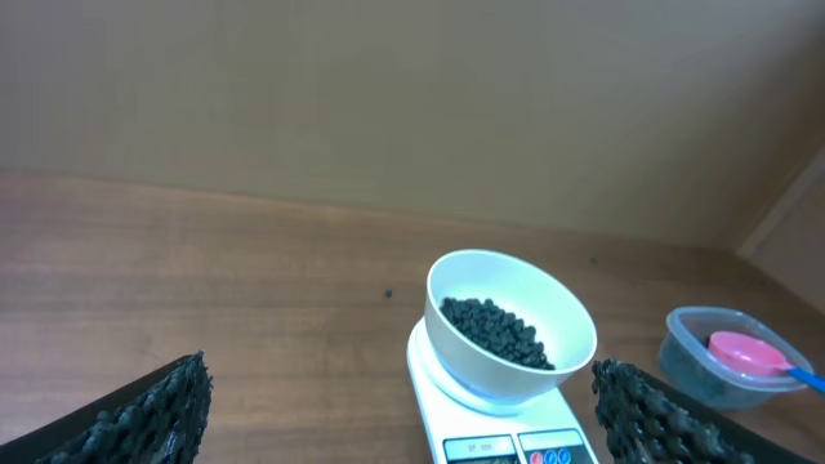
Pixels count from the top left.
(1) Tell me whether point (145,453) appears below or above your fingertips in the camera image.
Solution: Below
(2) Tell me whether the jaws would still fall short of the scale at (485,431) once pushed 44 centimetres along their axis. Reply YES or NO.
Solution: NO
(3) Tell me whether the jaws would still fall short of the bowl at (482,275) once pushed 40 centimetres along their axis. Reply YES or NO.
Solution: NO
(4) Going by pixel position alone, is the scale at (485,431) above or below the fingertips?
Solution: Below
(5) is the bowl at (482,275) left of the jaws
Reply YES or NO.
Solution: NO
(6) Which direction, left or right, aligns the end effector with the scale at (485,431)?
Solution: Right
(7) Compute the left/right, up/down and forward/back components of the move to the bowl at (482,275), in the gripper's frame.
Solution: Right by 7.7 centimetres, down by 17.6 centimetres and forward by 33.0 centimetres
